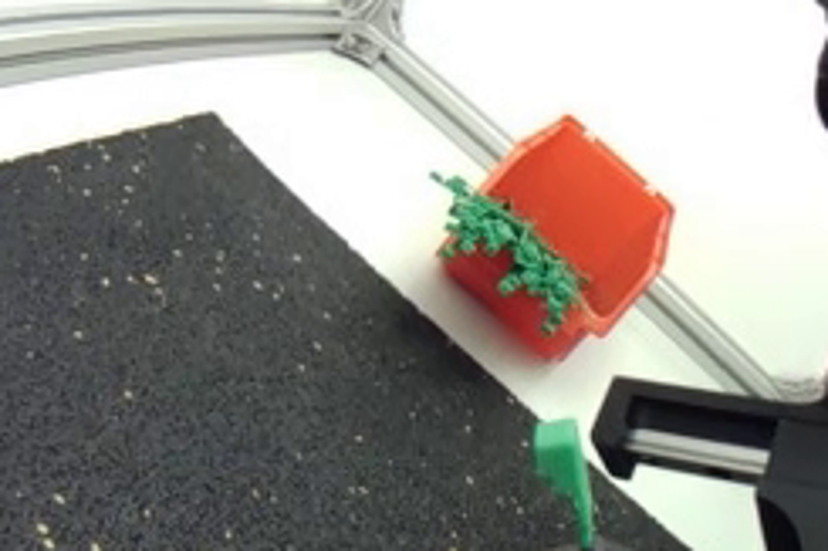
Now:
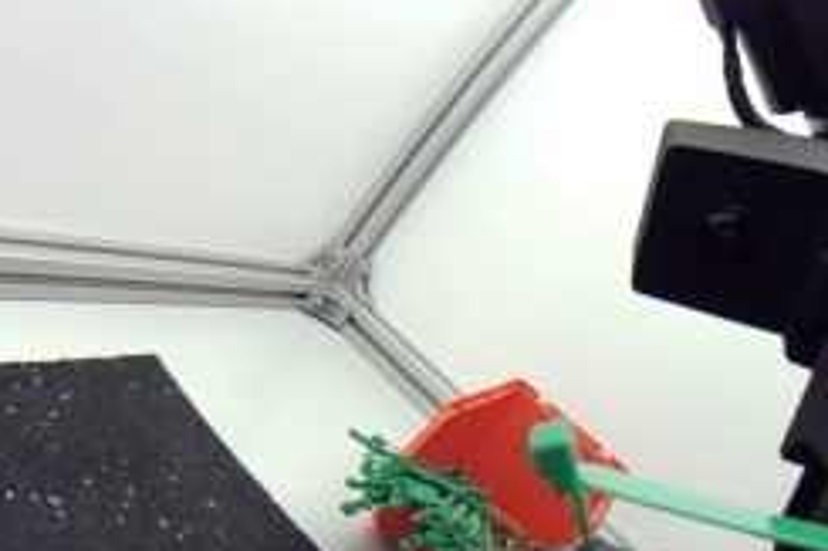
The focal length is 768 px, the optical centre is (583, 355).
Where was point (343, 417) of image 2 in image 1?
[396, 156]
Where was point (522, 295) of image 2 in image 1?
[561, 32]
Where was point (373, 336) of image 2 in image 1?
[406, 71]
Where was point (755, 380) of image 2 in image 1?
[791, 125]
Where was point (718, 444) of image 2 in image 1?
[752, 184]
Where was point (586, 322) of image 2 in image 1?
[626, 60]
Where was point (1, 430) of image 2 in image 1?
[82, 216]
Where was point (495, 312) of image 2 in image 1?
[532, 48]
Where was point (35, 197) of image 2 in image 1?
out of view
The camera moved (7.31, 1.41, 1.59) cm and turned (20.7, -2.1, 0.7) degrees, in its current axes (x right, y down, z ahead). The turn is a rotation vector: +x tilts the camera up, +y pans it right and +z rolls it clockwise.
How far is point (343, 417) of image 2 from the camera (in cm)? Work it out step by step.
Match in image 1: (396, 156)
Lens distortion: too large to triangulate
Depth ≈ 70.3 cm
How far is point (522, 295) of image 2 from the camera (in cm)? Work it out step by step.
Match in image 1: (561, 32)
Lens distortion: too large to triangulate
Depth ≈ 85.7 cm
